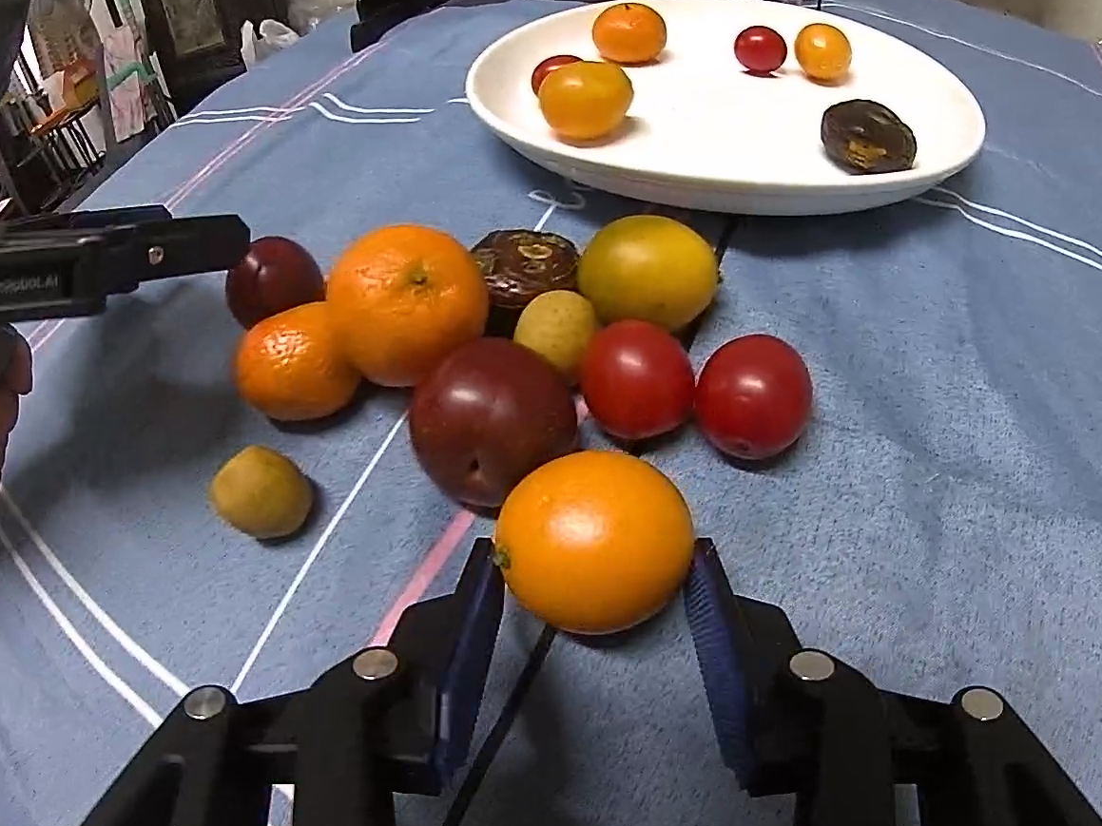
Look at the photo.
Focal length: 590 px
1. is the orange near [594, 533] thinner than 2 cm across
No.
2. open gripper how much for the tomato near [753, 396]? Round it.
3 cm.
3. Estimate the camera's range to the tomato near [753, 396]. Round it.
14 cm.
